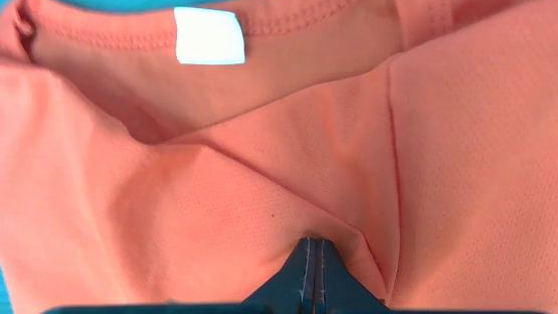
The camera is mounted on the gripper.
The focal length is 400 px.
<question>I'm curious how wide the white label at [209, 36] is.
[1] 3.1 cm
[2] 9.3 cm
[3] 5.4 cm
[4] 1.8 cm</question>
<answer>[4] 1.8 cm</answer>
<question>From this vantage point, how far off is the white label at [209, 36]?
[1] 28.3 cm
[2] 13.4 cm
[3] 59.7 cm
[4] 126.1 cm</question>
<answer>[2] 13.4 cm</answer>
